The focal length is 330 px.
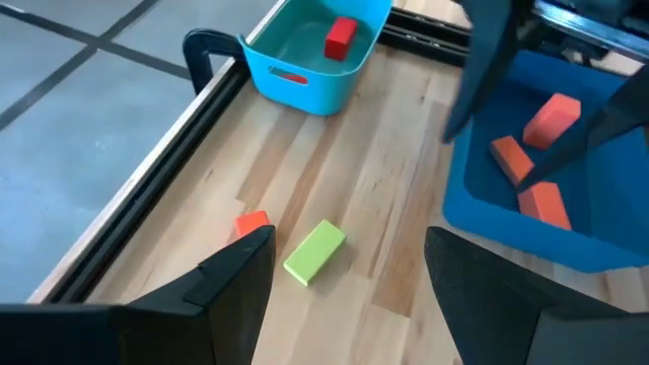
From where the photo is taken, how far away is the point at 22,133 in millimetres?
1363

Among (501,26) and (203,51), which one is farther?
(203,51)

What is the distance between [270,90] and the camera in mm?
399

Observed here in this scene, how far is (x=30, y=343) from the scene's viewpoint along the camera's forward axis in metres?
0.04

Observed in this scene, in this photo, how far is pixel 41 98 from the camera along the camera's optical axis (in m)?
1.47

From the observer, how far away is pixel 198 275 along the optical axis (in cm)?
7.0

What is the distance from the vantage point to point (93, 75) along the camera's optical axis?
1.57 m

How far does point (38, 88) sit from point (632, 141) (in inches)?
81.10

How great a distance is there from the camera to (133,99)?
151.2 cm

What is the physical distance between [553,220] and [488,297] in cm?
31.9

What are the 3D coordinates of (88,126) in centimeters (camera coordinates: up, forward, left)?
(25.7, 141.1, 103.2)

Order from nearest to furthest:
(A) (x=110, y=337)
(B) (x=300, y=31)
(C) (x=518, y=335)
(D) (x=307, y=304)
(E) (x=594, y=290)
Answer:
(A) (x=110, y=337)
(C) (x=518, y=335)
(D) (x=307, y=304)
(E) (x=594, y=290)
(B) (x=300, y=31)

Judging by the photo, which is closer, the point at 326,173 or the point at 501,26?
the point at 501,26

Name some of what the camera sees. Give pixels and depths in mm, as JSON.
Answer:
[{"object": "bar", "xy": [312, 249], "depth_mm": 309}, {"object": "teal bin", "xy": [266, 67], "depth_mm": 364}]

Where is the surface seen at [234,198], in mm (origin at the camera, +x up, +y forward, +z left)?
(-13, 345, 96)

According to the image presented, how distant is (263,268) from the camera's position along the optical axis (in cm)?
9.0

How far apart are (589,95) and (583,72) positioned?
40 millimetres

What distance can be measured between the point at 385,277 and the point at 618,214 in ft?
0.84
